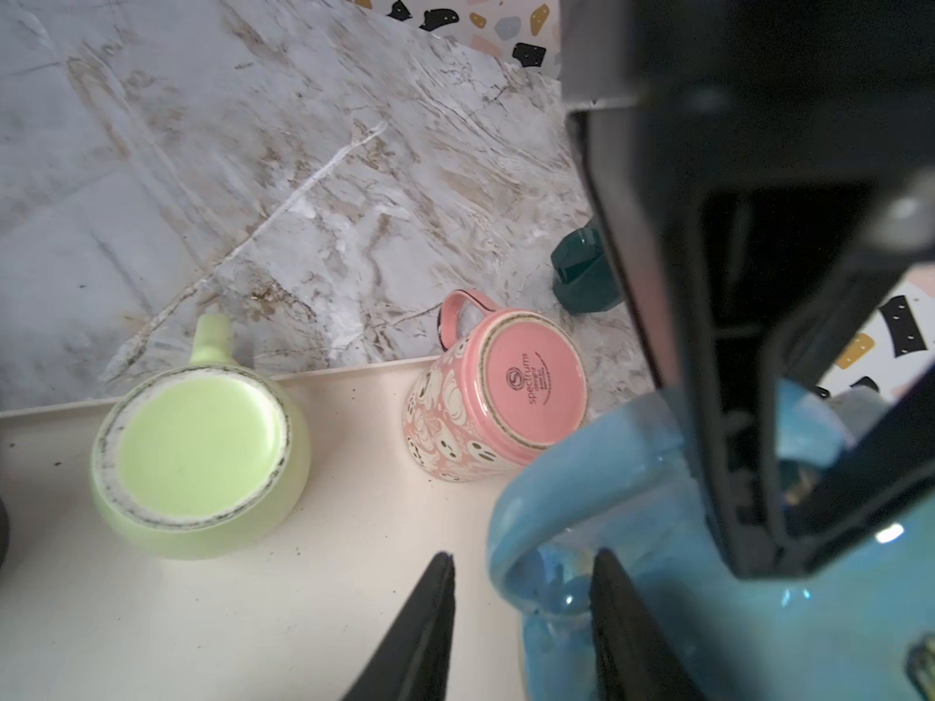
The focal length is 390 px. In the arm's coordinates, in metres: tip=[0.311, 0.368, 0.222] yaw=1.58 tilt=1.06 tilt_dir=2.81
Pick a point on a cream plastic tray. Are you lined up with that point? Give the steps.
Cream plastic tray: pixel (94, 621)
Going straight down, the gripper lands at: (353, 573)
Error right in the picture ≈ -0.112 m
Error up in the picture ≈ -0.018 m
Picture right, in the arm's axes = (cos(yaw), sin(yaw)) = (cos(1.58), sin(1.58)) = (-0.009, 1.000)
Picture up, in the arm's axes = (-sin(yaw), cos(yaw)) = (-1.000, -0.009)
Move = error right × picture right + error up × picture up = -0.112 × (-0.009, 1.000) + (-0.018) × (-1.000, -0.009) = (0.019, -0.112) m
Target = tip + move = (0.311, 0.368) + (0.019, -0.112) = (0.330, 0.256) m
Distance to move = √(0.019² + (-0.112)²) = 0.114 m
Lined up (within 0.02 m)? 0.114 ≥ 0.02, so no
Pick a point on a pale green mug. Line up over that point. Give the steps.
Pale green mug: pixel (200, 465)
Going straight down, the gripper lands at: (353, 573)
Error right in the picture ≈ -0.080 m
Error up in the picture ≈ 0.033 m
Picture right, in the arm's axes = (cos(yaw), sin(yaw)) = (cos(1.58), sin(1.58)) = (-0.009, 1.000)
Picture up, in the arm's axes = (-sin(yaw), cos(yaw)) = (-1.000, -0.009)
Move = error right × picture right + error up × picture up = -0.080 × (-0.009, 1.000) + 0.033 × (-1.000, -0.009) = (-0.032, -0.080) m
Target = tip + move = (0.311, 0.368) + (-0.032, -0.080) = (0.279, 0.288) m
Distance to move = √((-0.032)² + (-0.080)²) = 0.086 m
Lined up before the move (within 0.02 m)? 0.086 ≥ 0.02, so no
